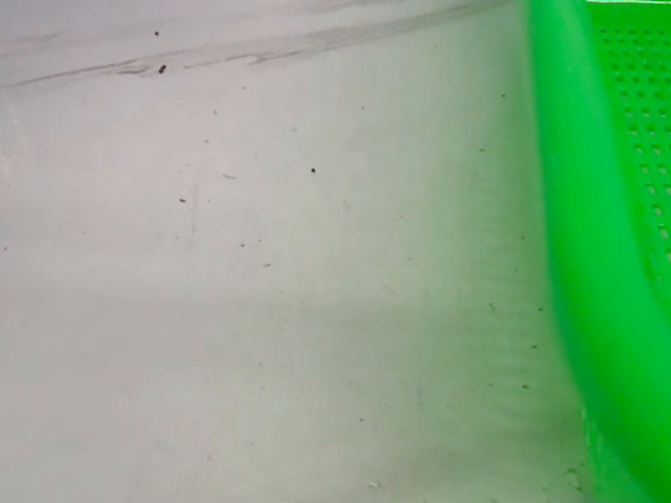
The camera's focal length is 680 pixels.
Distance of the point at (310, 272) from the lens? Report lengths in centimetres. Format: JSON
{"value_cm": 24.0}
How far are the point at (227, 470) and the point at (598, 357) from each other? Report lengths in centimetres. Format: JSON
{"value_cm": 12.1}
What is the distance between the camera and the point at (215, 381)? Report lengths in centimetres. Format: JSON
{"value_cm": 20.7}
Estimate, in the real 3D scene, the distance from the point at (659, 444) to the point at (215, 381). Report lengths in centimetres. Format: JSON
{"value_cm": 14.6}
Taking the point at (659, 444) as the reference, how far behind it is the point at (227, 470) in depth? Report lengths in centimetres. Format: JSON
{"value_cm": 10.2}
How far from the point at (310, 272) is the point at (316, 55)? Report lengths in centimetres. Format: JSON
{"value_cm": 14.3}
